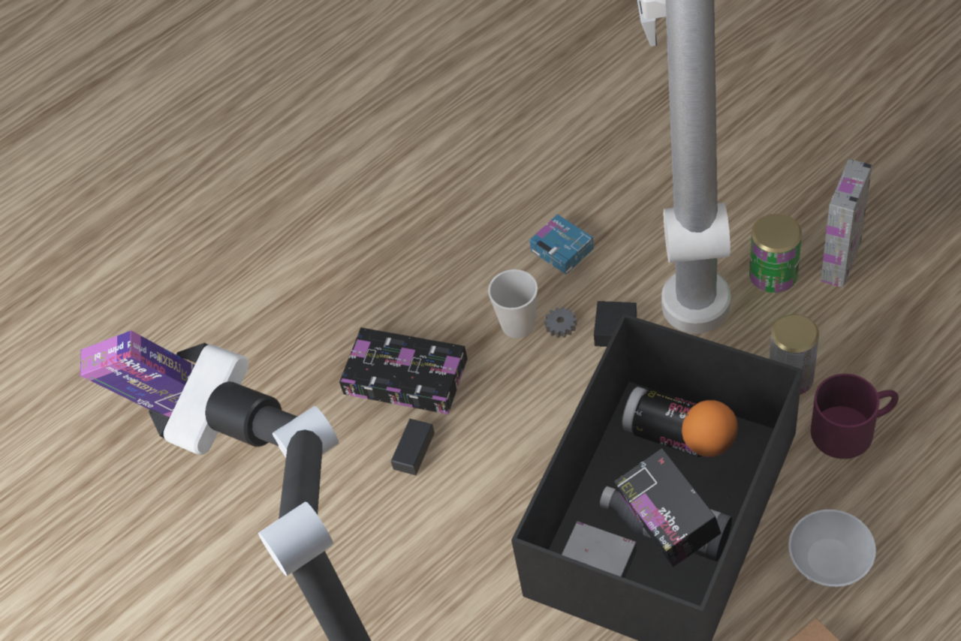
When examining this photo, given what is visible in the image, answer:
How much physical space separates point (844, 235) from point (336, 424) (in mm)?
799

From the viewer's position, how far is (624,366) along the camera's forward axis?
2250 mm

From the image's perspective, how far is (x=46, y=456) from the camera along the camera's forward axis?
7.699ft

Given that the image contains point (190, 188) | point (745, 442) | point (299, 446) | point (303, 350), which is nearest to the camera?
point (299, 446)

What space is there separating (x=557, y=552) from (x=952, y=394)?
617 millimetres

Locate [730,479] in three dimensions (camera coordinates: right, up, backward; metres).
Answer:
(0.353, -0.226, -2.192)

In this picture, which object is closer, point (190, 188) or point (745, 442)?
point (745, 442)

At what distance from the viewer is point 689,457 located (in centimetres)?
222.0

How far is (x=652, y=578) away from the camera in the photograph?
2.119 m

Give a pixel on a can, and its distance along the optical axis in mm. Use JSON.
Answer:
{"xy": [775, 253], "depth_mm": 2284}

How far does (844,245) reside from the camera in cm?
228.1

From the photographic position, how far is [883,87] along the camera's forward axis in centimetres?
258.4

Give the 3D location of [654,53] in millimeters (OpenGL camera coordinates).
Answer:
(301, 462, -2687)

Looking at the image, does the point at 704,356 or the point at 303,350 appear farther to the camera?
the point at 303,350

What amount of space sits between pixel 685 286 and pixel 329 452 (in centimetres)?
58.0

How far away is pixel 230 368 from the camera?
192.1 centimetres

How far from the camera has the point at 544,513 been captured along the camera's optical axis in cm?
208.4

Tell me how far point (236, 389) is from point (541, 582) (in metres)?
0.492

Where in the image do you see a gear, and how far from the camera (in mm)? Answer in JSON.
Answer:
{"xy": [558, 317], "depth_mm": 2374}
